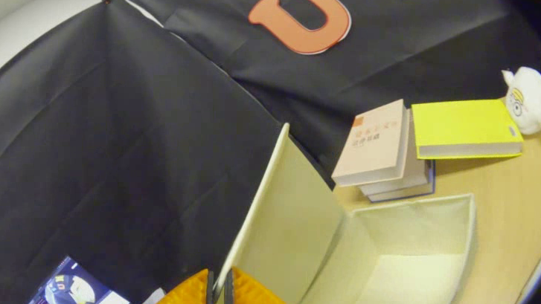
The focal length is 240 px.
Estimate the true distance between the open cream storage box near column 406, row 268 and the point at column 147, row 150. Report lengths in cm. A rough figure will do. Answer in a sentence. As the crow flies, the open cream storage box near column 406, row 268 to the point at column 147, row 150 is 85 centimetres.
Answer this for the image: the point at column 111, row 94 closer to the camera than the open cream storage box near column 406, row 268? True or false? false
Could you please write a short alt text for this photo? An open cream box beside a few books on a light tabletop, with a black covering behind them.
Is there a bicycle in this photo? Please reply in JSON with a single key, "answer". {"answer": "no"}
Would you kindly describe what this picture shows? A tilted view shows an open cream box on a light tabletop next to some books, with orange gripper fingers at the bottom edge and a black covering with an orange letter-like shape behind.
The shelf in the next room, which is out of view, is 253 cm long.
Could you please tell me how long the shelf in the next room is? 253 cm
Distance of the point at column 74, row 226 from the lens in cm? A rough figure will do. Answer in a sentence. From the viewpoint of this photo, the point at column 74, row 226 is 59 centimetres away.
